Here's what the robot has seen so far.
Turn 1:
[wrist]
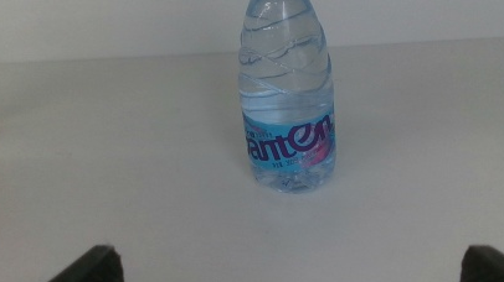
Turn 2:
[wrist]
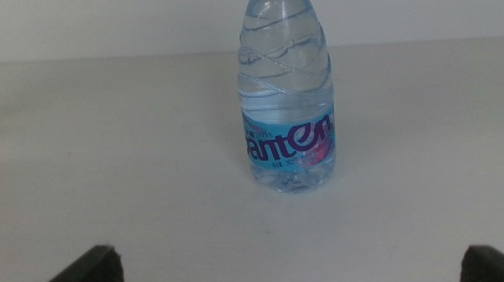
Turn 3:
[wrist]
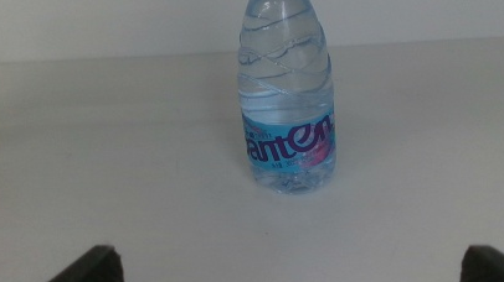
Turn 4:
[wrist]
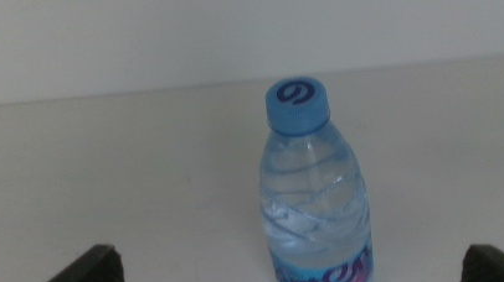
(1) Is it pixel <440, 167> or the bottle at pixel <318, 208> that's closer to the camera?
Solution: the bottle at pixel <318, 208>
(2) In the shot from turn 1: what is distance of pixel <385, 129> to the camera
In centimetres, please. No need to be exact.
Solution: approx. 47 cm
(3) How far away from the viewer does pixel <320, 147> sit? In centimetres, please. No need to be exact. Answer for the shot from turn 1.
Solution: approx. 39 cm
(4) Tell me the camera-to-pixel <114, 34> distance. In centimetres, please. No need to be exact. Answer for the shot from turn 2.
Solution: approx. 67 cm
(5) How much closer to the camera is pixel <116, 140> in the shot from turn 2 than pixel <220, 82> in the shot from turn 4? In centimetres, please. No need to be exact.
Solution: 8 cm
